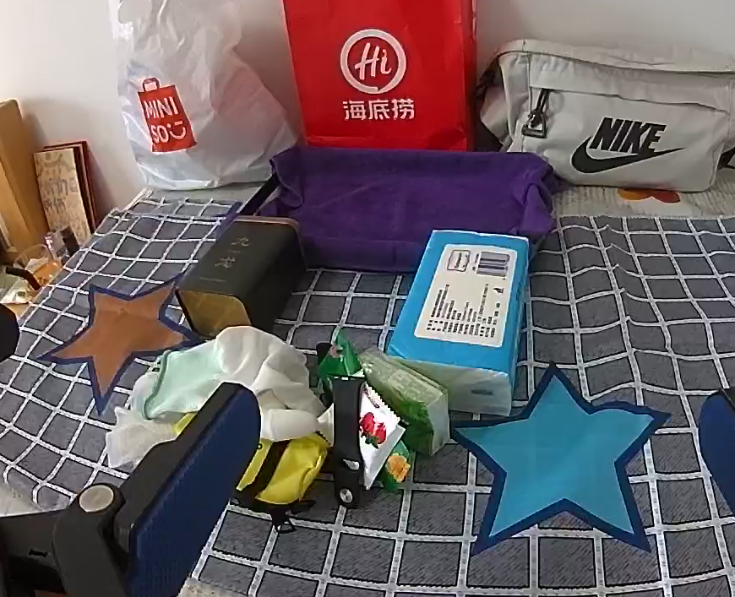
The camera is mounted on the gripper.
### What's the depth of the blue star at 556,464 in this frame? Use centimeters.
33.1 cm.

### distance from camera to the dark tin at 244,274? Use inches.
17.8 in.

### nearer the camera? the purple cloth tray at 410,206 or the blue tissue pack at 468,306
The blue tissue pack.

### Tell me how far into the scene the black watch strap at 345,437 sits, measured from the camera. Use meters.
0.344 m.

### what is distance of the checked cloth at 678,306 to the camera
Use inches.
16.5 in.

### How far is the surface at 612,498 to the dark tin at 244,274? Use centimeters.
34.2 cm.

